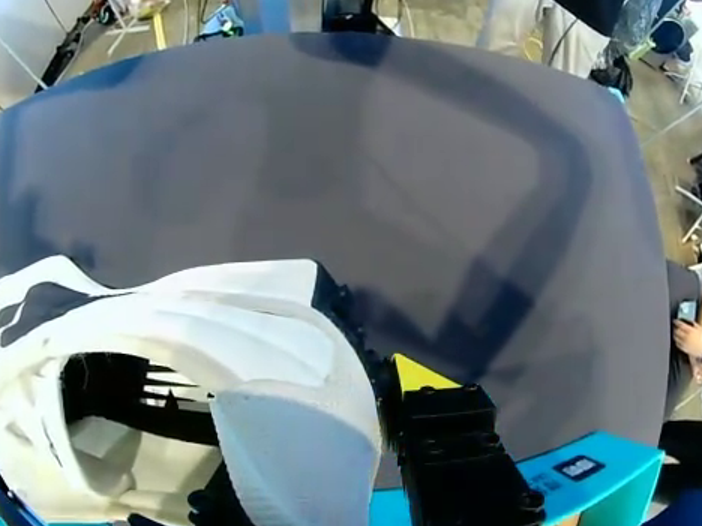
**Question:** How far is the spot at (441, 2) from where the picture was taken? Report lengths in millimetres.
**Answer:** 1418 mm

**Question:** How far is the spot at (321, 11) from where the picture was taken? Report lengths in millimetres.
**Answer:** 658 mm

**Question:** How far is the spot at (98, 240) from where the picture was taken? Report lengths in millimetres.
**Answer:** 331 mm

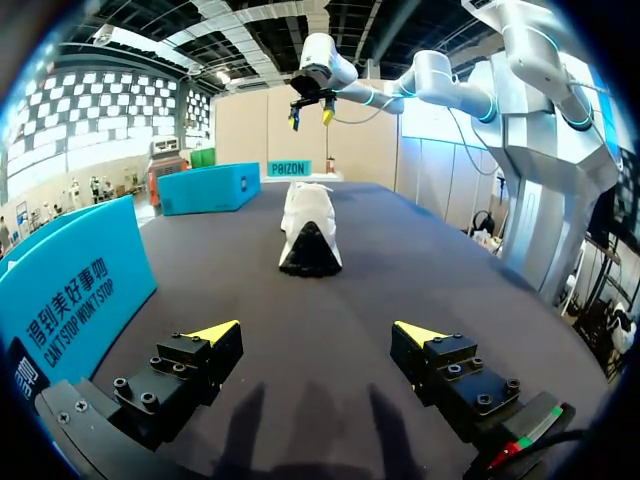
**Question:** How far is the spot at (375, 344) from where the picture was taken? Report lengths in millimetres.
**Answer:** 184 mm

**Question:** How far is the spot at (365, 130) from where the picture was taken? Report lengths in millimetres.
**Answer:** 2106 mm

**Question:** How far is the spot at (468, 241) from where the picture was taken? Report lengths in millimetres.
**Answer:** 422 mm

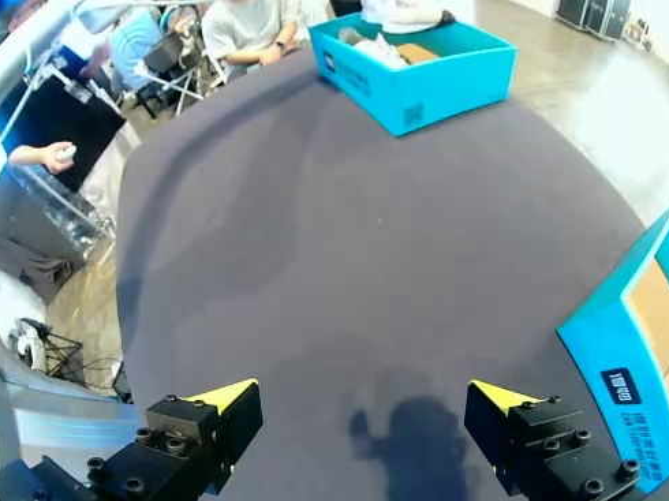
**Question:** How far is the spot at (154, 257) from where the picture was taken? Report lengths in millimetres.
**Answer:** 494 mm

**Question:** How far is the spot at (294, 497) from where the picture was taken? Report lengths in millimetres.
**Answer:** 262 mm

**Question:** How far is the spot at (164, 392) from where the picture was taken? Report lengths in millimetres.
**Answer:** 365 mm

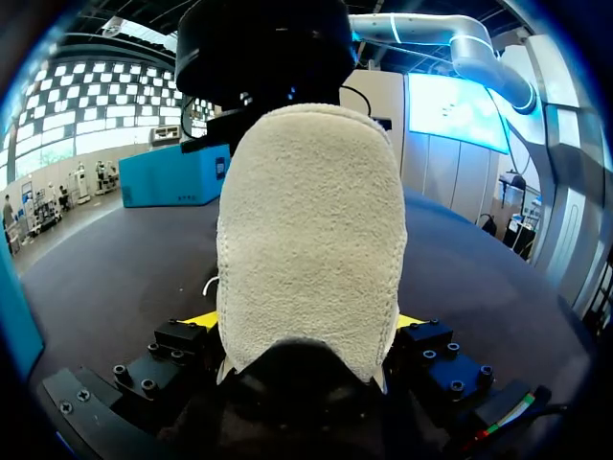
**Question:** How far is the spot at (175, 326) from where the picture was taken? Report lengths in millimetres.
**Answer:** 67 mm

**Question:** How far is the spot at (442, 155) from where the picture was taken? Report lengths in millimetres.
**Answer:** 1826 mm

**Question:** How far is the spot at (431, 133) from where the picture was taken? Report lengths in millimetres.
**Answer:** 1455 mm

